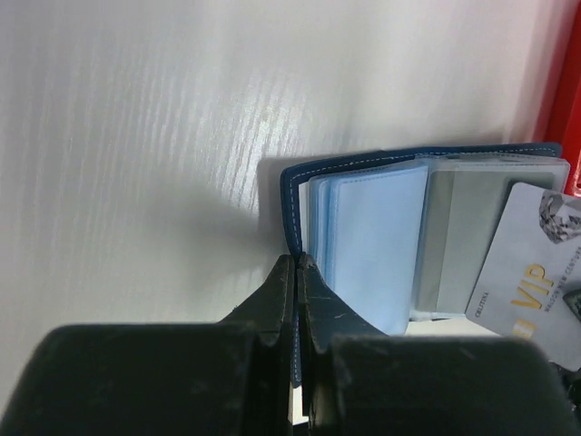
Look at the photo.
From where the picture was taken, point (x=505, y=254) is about 17 centimeters away.
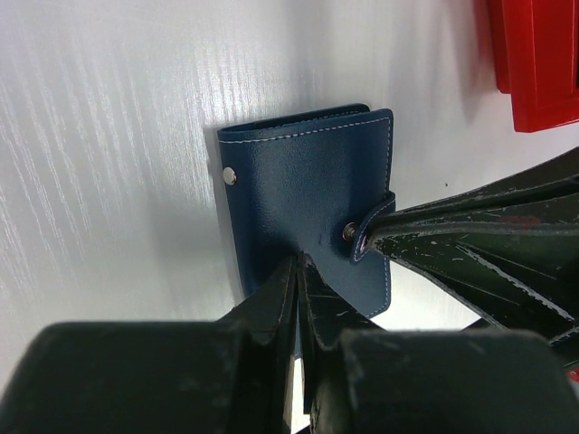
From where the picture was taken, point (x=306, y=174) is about 14 centimeters away.
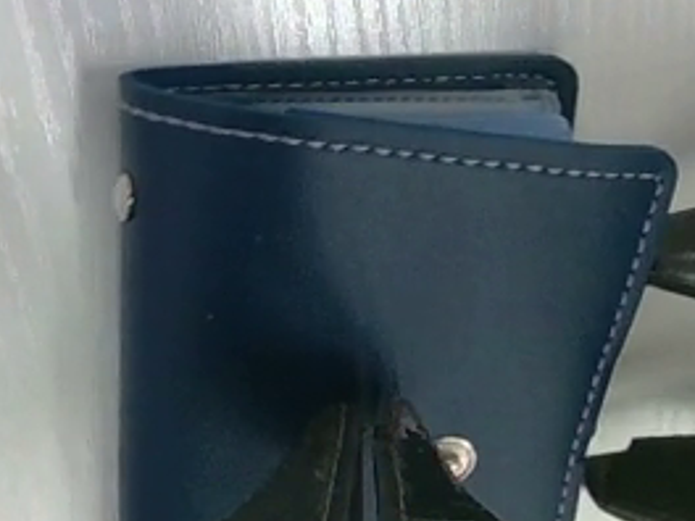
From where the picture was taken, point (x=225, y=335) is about 14 centimeters away.
